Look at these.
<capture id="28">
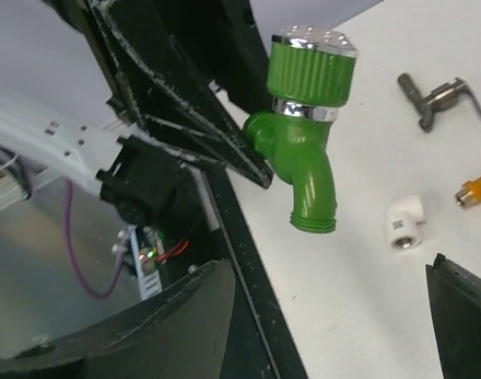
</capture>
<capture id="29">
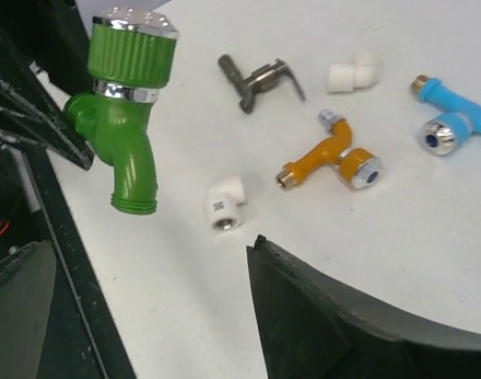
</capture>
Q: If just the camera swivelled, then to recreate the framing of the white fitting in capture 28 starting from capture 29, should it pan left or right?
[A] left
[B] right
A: A
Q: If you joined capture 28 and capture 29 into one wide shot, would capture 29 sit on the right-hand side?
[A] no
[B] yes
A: B
